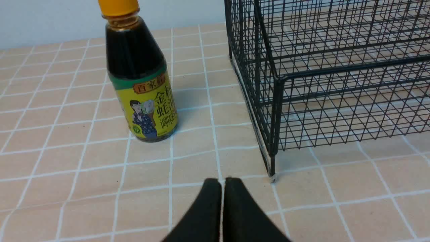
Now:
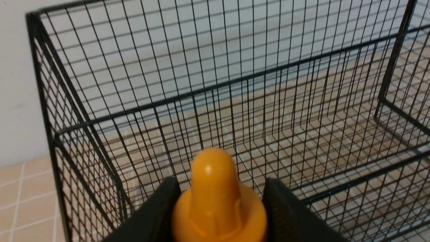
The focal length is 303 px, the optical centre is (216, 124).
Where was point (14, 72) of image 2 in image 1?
out of view
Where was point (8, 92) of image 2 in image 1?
out of view
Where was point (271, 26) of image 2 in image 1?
out of view
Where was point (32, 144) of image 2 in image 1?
[146, 15]
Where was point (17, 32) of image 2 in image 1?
out of view
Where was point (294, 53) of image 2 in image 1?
out of view
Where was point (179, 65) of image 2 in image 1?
out of view
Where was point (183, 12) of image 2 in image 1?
out of view
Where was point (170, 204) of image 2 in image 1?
on the gripper
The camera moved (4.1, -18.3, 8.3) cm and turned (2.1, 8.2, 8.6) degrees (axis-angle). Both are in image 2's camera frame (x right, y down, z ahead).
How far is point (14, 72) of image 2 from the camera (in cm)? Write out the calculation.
Same point in image 1: out of view, so can't triangulate
Depth ≈ 38.4 cm
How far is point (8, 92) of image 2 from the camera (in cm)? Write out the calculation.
Same point in image 1: out of view, so can't triangulate
Depth ≈ 39.8 cm
